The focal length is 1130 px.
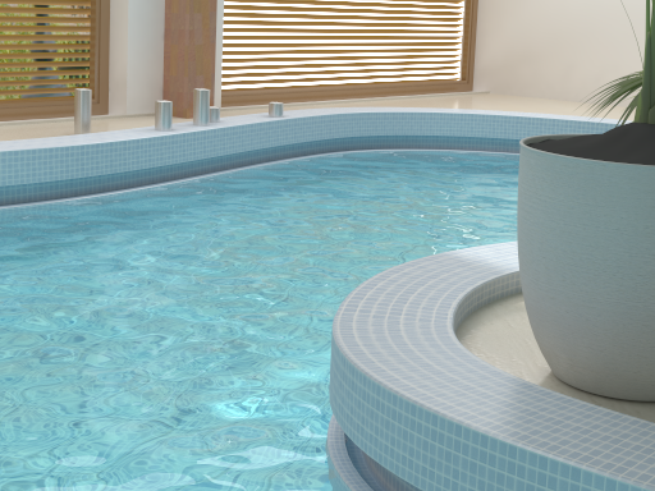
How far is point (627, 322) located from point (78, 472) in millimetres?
1480

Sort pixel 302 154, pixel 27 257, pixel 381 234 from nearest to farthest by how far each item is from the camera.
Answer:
pixel 27 257, pixel 381 234, pixel 302 154

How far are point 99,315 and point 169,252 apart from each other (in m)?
1.13

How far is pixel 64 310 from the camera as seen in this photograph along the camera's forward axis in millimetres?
4526

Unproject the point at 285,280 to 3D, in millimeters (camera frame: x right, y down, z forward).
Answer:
(-188, 157, 5142)

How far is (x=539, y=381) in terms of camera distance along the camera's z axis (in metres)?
3.14

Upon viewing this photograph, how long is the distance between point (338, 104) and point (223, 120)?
271cm

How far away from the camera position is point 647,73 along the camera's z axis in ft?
9.87

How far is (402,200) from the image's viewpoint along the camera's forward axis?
7306mm

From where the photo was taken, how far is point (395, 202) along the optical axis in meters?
7.21

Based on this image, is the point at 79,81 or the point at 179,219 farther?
the point at 79,81

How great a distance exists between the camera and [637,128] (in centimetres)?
301

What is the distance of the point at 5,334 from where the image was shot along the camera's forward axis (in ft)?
13.7

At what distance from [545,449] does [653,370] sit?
0.60m

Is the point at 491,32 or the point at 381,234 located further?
the point at 491,32

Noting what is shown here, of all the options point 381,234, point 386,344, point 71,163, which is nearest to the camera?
point 386,344

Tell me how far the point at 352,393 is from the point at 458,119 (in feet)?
22.8

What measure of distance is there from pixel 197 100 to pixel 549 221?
525 centimetres

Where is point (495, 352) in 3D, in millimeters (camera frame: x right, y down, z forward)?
(497, 313, 3387)

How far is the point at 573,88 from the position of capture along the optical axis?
12268 millimetres

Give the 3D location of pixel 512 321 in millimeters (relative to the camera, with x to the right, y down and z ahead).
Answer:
(600, 245, 3715)

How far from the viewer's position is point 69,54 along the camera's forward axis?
8968mm
